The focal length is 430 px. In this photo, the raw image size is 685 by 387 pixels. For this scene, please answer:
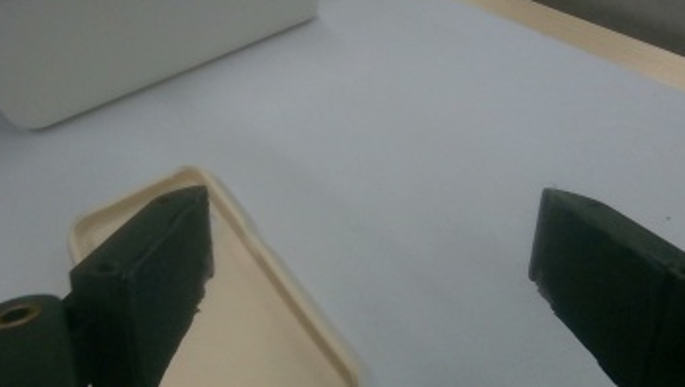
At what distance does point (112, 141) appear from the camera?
0.926 ft

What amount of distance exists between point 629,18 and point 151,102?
205.9 cm

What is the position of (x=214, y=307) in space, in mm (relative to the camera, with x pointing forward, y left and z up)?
(206, 62, -55)

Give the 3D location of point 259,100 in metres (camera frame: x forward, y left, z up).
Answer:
(0.312, 0.062, 0.069)

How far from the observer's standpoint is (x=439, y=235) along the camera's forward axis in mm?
236

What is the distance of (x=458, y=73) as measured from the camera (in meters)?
0.34

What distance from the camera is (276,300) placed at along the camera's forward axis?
0.687 ft

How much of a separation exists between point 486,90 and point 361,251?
17.2 cm

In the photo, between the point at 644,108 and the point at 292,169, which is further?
the point at 644,108

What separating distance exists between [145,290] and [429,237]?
0.18 metres

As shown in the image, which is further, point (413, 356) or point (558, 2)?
point (558, 2)

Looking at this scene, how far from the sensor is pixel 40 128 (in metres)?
0.29

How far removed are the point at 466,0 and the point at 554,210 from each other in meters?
0.44

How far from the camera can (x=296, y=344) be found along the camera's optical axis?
19.6cm

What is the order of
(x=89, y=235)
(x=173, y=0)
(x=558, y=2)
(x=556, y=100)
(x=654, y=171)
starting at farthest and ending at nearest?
(x=558, y=2)
(x=556, y=100)
(x=173, y=0)
(x=654, y=171)
(x=89, y=235)

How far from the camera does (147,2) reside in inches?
10.90

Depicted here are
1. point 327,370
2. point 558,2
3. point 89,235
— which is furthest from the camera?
point 558,2

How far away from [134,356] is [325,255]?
0.537 feet

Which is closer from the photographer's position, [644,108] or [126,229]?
[126,229]

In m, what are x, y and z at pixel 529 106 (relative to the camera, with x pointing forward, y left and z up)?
(0.308, -0.135, 0.063)

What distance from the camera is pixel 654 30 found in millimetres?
1679

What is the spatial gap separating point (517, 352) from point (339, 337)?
8.1 centimetres

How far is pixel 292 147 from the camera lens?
28.0 centimetres
